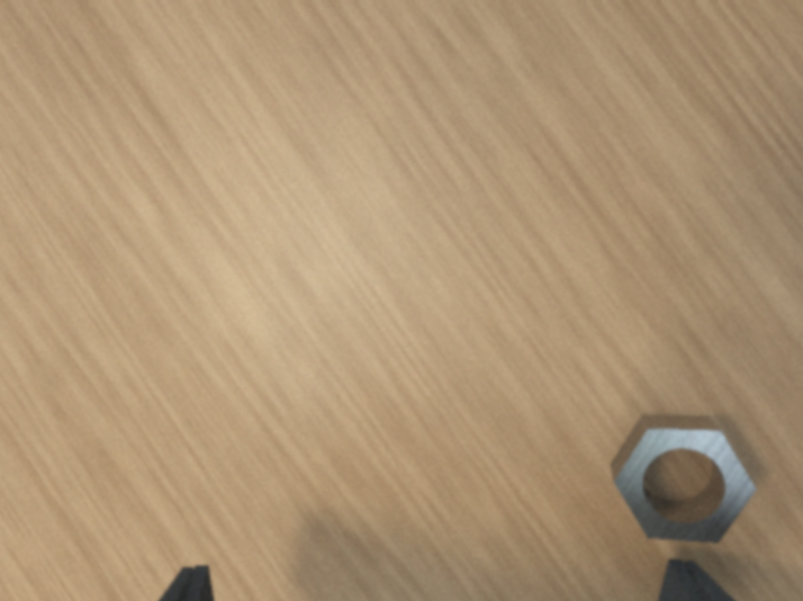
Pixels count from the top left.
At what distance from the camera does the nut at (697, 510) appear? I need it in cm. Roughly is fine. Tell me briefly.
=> About 12 centimetres from the camera.
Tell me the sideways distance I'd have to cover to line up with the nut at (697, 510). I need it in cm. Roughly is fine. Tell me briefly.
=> 4 centimetres right, roughly.
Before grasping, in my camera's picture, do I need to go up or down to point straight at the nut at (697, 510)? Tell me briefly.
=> Should be up.
